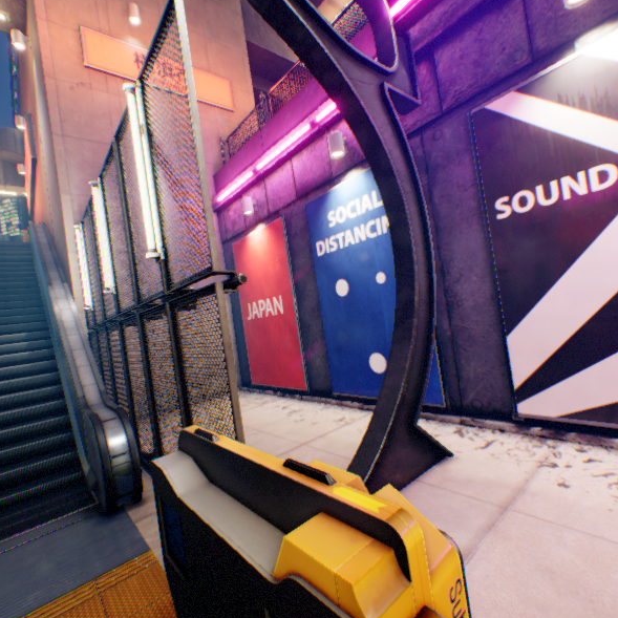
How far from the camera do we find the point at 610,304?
3.93m

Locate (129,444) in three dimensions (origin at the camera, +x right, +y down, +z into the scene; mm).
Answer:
(-2216, 1670, 4073)

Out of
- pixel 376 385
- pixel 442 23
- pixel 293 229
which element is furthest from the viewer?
pixel 293 229

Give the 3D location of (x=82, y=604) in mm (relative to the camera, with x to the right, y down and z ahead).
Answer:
(-1832, 2390, 2646)

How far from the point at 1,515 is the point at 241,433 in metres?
4.29

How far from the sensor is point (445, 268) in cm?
548

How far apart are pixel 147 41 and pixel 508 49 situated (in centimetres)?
1055

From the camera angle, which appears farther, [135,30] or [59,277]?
[135,30]

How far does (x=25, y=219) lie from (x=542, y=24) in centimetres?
4164

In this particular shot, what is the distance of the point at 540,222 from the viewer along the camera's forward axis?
4.35 metres

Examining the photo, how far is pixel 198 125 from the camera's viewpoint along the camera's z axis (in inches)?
109

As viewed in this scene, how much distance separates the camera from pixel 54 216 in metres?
10.2

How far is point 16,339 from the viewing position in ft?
24.4

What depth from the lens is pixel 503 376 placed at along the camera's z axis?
4977mm

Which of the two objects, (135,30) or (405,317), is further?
(135,30)

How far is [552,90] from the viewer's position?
163 inches

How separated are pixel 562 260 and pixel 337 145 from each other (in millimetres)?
4220

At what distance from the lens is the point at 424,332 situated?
441 cm

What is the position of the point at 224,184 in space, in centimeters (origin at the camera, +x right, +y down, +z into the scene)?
(-270, -396, 1062)

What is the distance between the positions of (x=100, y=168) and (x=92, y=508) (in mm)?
8402

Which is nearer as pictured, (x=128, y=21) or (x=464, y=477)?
(x=464, y=477)

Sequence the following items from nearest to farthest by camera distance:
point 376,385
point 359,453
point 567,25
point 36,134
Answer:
point 359,453, point 567,25, point 376,385, point 36,134

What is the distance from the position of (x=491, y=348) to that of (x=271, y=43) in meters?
15.2
